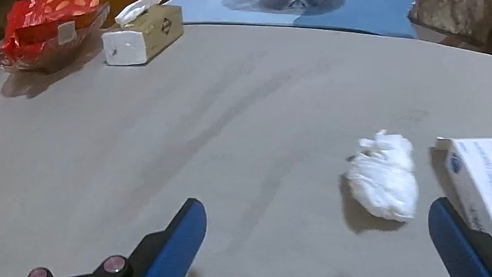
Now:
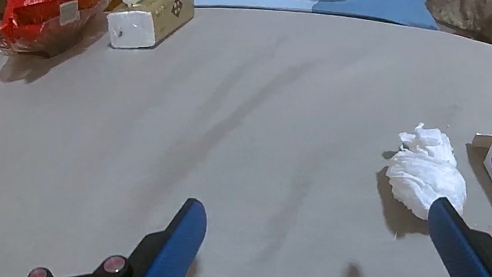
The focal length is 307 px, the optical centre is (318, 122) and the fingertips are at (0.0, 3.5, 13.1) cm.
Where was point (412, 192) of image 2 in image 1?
[365, 192]
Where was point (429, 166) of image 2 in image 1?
[381, 168]
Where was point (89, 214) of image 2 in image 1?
[86, 216]
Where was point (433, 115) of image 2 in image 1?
[399, 121]
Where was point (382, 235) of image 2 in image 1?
[342, 232]
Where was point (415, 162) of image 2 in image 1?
[369, 165]
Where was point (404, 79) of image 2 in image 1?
[374, 87]
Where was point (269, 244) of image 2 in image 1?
[241, 239]
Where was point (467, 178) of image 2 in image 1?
[423, 179]
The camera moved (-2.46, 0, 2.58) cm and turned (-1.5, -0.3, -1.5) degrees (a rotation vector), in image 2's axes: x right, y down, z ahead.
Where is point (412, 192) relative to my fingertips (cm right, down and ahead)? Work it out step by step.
Same point in image 1: (365, 192)
Lens distortion: too large to triangulate
Depth ≈ 17.0 cm
Right of the camera ≈ 5.5 cm
Down from the camera ≈ 4.1 cm
Offset = (right, down, depth) − fingertips = (5.5, 4.1, 17.0) − (0.0, 3.5, 13.1) = (5.5, 0.6, 3.9) cm
Between the fingers? no
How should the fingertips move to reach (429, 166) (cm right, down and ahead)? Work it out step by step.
Same point in image 1: (381, 168)
Lens distortion: too large to triangulate
Depth ≈ 17.6 cm
Right of the camera ≈ 6.7 cm
Down from the camera ≈ 2.7 cm
Offset = (right, down, depth) − fingertips = (6.7, 2.7, 17.6) − (0.0, 3.5, 13.1) = (6.7, -0.8, 4.5) cm
Between the fingers? no
